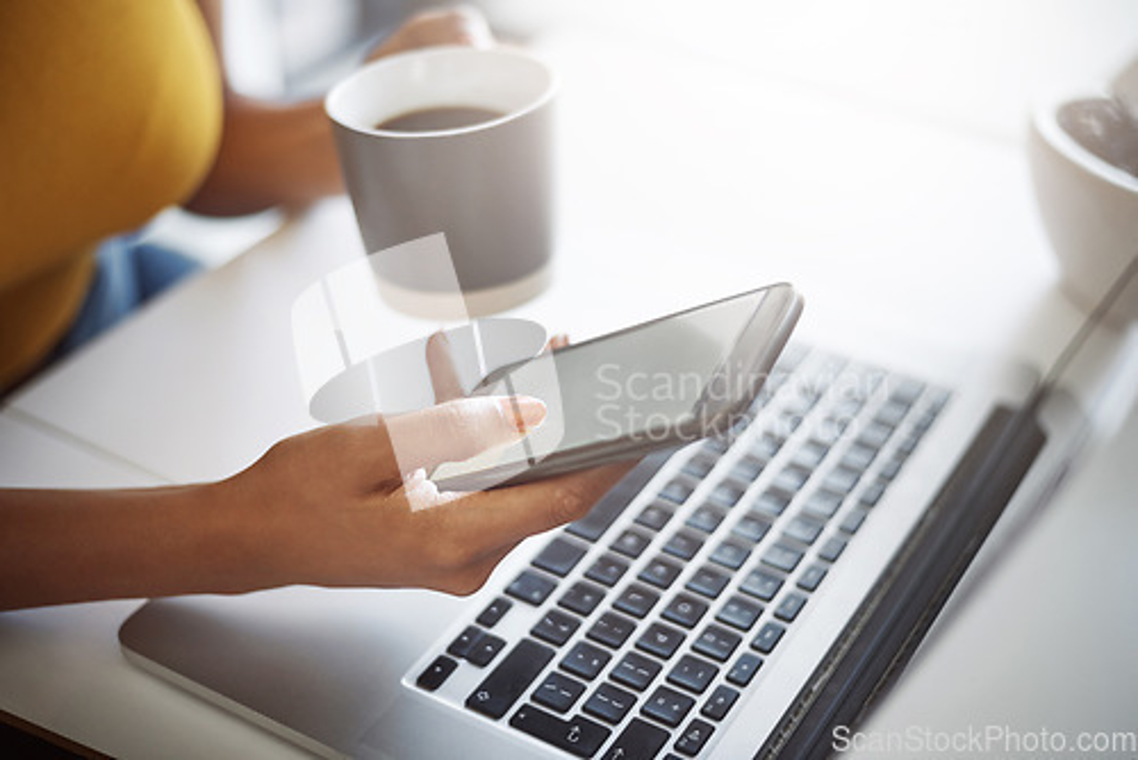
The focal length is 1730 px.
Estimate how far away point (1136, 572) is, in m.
0.59
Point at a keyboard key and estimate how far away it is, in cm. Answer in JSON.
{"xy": [510, 679], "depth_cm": 56.5}
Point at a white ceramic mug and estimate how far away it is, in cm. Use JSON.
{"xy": [454, 171], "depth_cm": 61.6}
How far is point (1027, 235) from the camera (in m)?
0.79
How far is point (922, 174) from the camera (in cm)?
84.1
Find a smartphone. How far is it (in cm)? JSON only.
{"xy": [638, 387], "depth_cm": 55.1}
